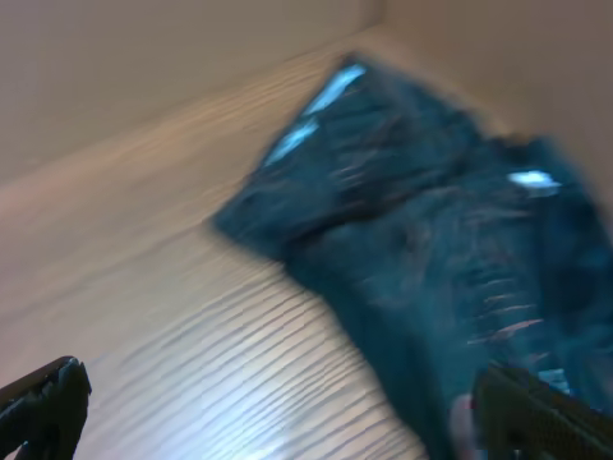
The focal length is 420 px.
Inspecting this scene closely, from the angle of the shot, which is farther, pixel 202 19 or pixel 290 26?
pixel 290 26

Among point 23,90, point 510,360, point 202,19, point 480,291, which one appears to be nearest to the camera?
point 510,360

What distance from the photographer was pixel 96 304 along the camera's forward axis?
0.364 m

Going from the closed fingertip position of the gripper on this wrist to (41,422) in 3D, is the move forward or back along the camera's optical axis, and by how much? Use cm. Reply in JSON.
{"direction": "back", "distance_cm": 2.0}

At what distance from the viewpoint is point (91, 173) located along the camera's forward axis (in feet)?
1.463

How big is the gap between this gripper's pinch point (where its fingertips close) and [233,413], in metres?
0.254

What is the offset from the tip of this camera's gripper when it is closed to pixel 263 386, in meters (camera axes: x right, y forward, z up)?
(-0.028, 0.235, -0.091)

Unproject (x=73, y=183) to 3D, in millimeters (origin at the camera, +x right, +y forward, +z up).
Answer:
(-256, 438, 51)

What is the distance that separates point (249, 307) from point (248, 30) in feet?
1.037

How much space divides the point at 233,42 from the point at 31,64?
0.690 ft

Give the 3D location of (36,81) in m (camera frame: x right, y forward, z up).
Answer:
(-0.256, 0.373, 0.141)

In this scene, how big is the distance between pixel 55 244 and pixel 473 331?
38.9 centimetres

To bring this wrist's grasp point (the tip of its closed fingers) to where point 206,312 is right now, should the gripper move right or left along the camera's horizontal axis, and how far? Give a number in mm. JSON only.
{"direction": "left", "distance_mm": 83}

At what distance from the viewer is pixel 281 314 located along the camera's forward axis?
14.25 inches

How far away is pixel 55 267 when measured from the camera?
0.383m

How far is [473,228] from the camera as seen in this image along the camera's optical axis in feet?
1.206

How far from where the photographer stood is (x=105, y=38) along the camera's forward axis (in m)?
0.384

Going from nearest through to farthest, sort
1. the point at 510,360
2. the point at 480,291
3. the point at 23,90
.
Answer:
the point at 510,360 < the point at 480,291 < the point at 23,90

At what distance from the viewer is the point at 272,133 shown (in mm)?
478

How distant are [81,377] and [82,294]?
32.0 cm

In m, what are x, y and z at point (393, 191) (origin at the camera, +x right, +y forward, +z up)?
(0.083, 0.403, 0.037)

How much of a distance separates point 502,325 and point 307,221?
180 millimetres

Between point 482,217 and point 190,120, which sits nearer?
point 482,217

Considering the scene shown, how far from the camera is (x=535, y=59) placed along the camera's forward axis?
381mm

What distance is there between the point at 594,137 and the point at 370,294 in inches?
9.65

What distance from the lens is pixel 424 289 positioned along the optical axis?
1.098 feet

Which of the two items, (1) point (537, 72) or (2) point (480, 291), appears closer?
(2) point (480, 291)
